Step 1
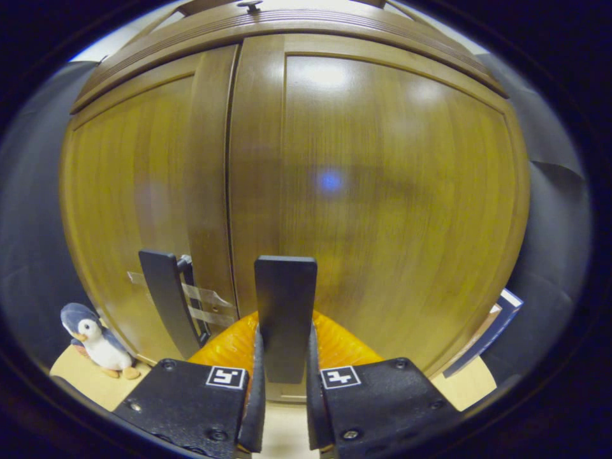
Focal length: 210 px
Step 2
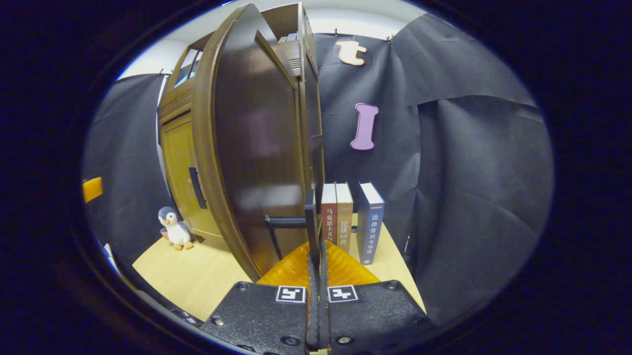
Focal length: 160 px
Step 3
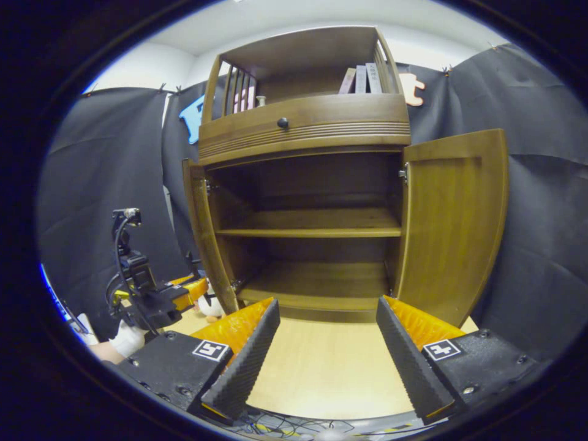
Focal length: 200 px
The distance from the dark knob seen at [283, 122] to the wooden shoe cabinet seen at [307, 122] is 0.7 inches.
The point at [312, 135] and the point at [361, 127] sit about 1.4 inches from each other.
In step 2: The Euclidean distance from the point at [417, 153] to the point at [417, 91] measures 6.2 inches.
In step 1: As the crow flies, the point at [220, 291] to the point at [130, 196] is 4.7 inches.
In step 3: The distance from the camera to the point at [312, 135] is 5.1 inches.
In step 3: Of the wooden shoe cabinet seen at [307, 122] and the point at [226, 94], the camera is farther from the point at [226, 94].
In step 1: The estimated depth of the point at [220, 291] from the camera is 6.0 inches.
